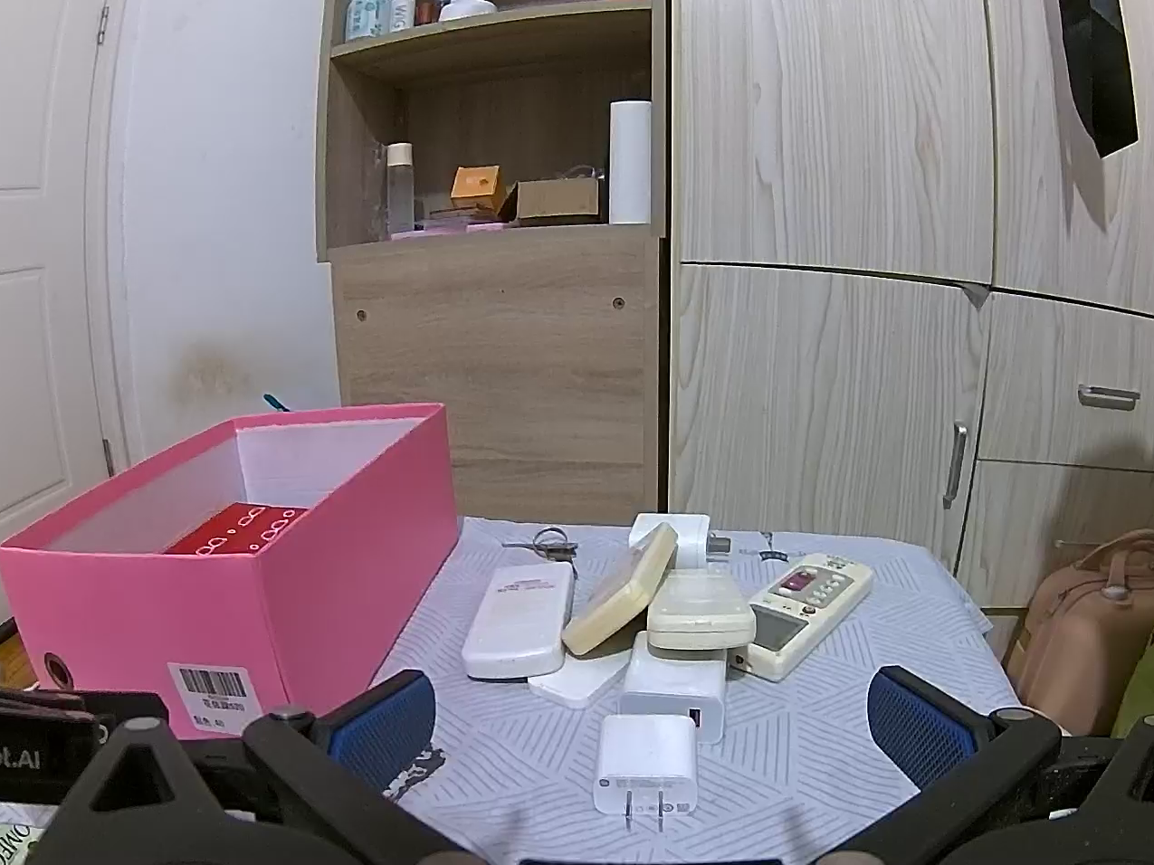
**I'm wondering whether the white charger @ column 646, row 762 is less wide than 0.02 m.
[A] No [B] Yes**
A

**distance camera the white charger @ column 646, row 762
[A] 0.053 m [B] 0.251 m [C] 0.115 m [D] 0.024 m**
B

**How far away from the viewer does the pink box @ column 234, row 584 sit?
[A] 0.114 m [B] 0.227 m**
B

